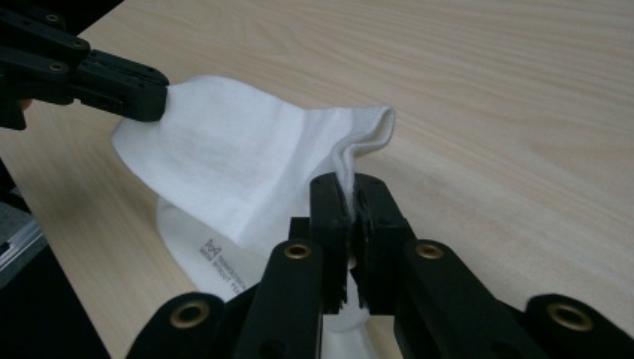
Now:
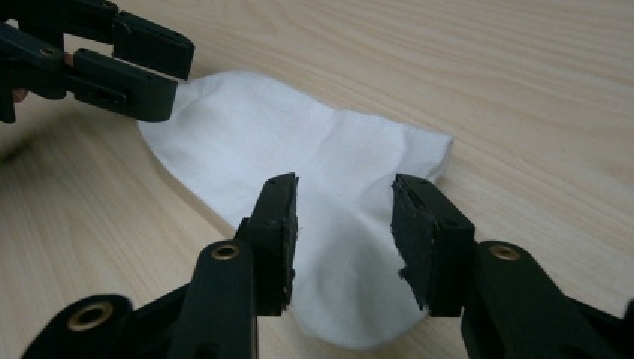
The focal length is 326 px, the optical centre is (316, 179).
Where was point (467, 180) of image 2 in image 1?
[435, 160]
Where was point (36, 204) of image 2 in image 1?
[117, 197]
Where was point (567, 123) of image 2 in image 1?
[507, 115]
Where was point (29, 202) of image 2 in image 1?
[110, 196]
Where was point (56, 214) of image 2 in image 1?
[133, 204]
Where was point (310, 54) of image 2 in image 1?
[316, 70]
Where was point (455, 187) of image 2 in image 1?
[427, 166]
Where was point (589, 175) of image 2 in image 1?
[520, 152]
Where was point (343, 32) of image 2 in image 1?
[341, 50]
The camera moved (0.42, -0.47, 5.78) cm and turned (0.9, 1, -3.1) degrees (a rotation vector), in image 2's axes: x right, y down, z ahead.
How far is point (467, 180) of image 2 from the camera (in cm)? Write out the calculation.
In image 1: (435, 160)
Lens distortion: small
With the camera's turn undone = (435, 160) rotated by (-0.9, -1, 3.1) degrees = (429, 171)
Shift in x = 429 - 467 = -38 px
Pixels from centre = 429 - 316 = 113 px
Depth = (focal length × move right - pixels from centre × move ahead) / shift = (326 × 0.42 - 113 × 5.78) / (-38) = (136.92 - 653.14) / (-38) = -516.22 / (-38) = 13.6 cm
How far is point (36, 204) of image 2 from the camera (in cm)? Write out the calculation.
In image 1: (117, 197)
Lens distortion: small
With the camera's turn undone = (117, 197) rotated by (-0.9, -1, 3.1) degrees = (108, 191)
Shift in x = 108 - 36 = 72 px
Pixels from centre = 108 - 316 = -208 px
Depth = (focal length × move right - pixels from centre × move ahead) / shift = (326 × 0.42 - (-208) × 5.78) / 72 = (136.92 - (-1202.24)) / 72 = 1339.16 / 72 = 18.6 cm
